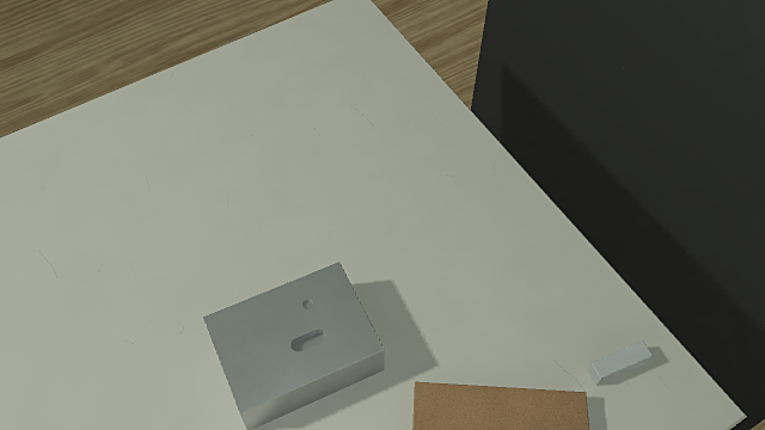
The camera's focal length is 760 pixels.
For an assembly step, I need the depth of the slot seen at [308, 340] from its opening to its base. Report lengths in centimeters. ~0.8 cm.
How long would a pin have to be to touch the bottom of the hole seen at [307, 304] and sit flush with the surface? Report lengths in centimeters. ~0.3 cm.
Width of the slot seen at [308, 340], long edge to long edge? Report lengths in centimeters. ~1.2 cm.
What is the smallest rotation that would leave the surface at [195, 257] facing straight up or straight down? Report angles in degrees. ~0 degrees.
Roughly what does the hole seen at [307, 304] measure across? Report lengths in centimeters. ~0.9 cm.
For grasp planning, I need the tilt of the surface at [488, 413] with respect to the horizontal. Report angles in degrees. ~0 degrees.
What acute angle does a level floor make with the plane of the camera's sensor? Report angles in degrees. ~33 degrees.
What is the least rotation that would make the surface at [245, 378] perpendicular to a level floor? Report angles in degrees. ~90 degrees.
